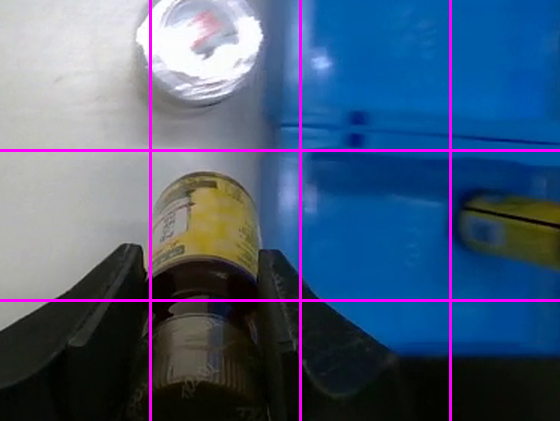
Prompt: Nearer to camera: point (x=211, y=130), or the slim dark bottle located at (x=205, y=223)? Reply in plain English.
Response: The slim dark bottle located at (x=205, y=223) sits closer.

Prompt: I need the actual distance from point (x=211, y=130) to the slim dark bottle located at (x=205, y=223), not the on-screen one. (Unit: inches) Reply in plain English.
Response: That's roughly 9.5 inches.

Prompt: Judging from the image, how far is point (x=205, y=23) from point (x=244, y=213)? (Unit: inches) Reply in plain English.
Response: Roughly 5.9 inches.

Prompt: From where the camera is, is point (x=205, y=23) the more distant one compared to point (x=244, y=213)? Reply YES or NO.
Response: YES

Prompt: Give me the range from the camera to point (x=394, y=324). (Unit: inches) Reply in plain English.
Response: Maybe 16.5 inches.

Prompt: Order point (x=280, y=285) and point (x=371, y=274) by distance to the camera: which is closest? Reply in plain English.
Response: Point (x=280, y=285) is closer to the camera.

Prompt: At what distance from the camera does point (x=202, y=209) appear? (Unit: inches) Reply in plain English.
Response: 5.9 inches.

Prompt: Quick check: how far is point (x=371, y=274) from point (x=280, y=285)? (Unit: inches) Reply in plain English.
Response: Close to 12.0 inches.

